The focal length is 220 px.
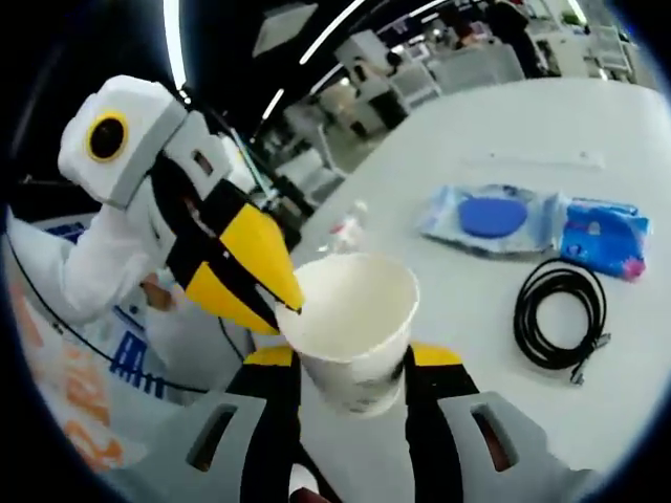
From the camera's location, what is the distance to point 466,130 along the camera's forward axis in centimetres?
47.4

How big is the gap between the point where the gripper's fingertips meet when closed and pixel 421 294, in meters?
0.17

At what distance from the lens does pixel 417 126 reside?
70.4cm

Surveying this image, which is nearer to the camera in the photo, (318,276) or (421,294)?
(318,276)

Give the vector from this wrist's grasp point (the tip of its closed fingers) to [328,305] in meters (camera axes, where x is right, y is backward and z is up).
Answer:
(-0.020, 0.034, 0.029)

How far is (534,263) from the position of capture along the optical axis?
189 mm

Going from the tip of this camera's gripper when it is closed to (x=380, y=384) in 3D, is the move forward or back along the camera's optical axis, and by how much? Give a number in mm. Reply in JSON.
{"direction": "back", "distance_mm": 47}

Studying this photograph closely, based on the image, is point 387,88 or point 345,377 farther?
point 387,88

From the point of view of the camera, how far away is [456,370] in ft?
0.24

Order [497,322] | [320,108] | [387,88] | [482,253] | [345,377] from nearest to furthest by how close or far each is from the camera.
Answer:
1. [345,377]
2. [497,322]
3. [482,253]
4. [387,88]
5. [320,108]

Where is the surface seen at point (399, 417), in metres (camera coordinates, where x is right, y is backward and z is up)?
(0.054, -0.177, -0.182)

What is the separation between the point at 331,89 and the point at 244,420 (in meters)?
4.55

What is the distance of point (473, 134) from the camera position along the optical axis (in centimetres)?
44.0

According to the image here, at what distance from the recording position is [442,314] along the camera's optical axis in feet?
0.77

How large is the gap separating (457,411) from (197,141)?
6.30 inches

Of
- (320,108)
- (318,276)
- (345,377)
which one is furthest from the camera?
(320,108)

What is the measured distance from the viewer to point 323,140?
1.46 metres

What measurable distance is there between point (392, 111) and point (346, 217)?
10.326ft

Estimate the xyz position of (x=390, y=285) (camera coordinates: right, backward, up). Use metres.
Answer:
(0.018, -0.092, -0.017)

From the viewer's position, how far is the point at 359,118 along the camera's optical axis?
368.6cm

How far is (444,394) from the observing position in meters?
0.06

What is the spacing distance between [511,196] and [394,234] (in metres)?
0.21

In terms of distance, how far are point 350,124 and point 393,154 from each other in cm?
379.2

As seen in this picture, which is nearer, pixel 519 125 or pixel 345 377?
pixel 345 377

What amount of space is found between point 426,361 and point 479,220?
0.25m

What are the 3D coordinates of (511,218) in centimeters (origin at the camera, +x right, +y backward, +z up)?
(21.5, -23.6, 3.4)

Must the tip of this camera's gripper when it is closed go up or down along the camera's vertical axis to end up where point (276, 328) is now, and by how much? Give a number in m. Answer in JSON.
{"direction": "up", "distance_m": 0.020}
